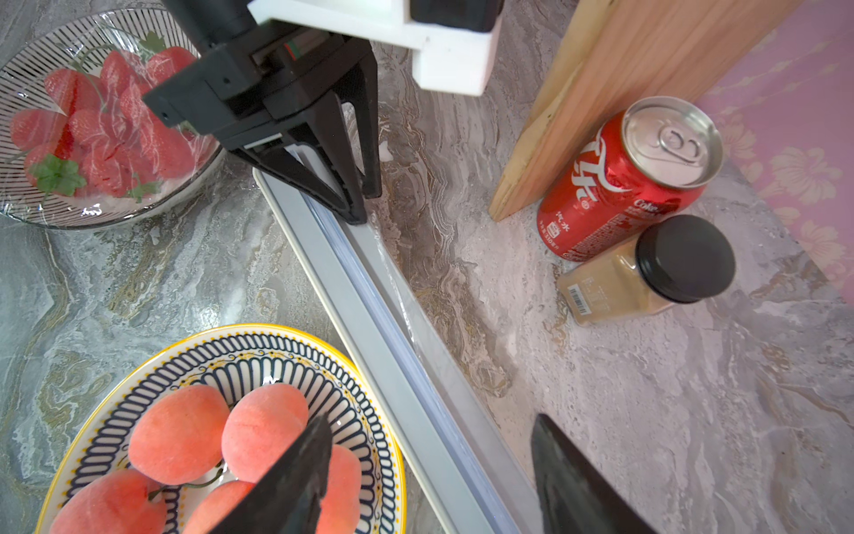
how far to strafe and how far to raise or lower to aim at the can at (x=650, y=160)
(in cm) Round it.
Right: 12 cm, then up: 6 cm.
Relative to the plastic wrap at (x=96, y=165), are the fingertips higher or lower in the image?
Lower.
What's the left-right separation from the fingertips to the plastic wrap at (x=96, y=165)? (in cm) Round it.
Left: 25 cm.
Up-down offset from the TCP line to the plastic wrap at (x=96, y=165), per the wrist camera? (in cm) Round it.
Up: 5 cm.
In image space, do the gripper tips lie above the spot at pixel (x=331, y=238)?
No.
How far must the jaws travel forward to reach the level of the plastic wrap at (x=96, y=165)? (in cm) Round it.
About 16 cm.
